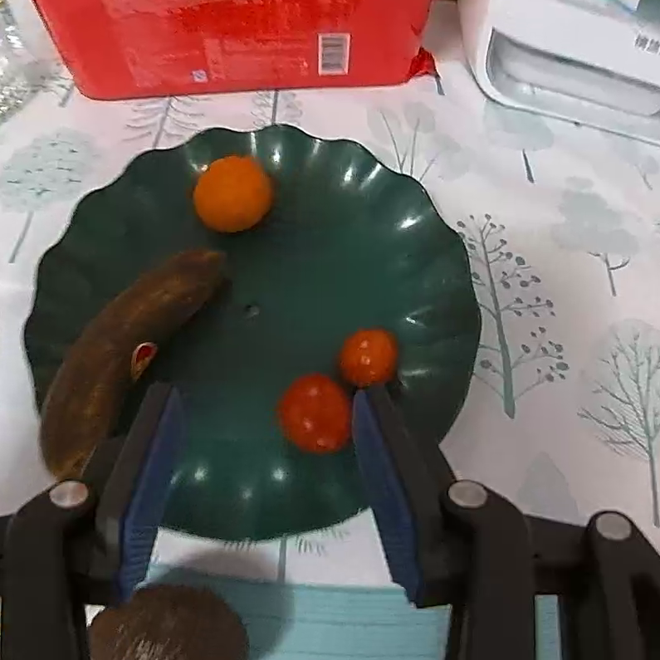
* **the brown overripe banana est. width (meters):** 0.04
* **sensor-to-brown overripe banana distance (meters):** 0.24
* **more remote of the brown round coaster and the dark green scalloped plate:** dark green scalloped plate
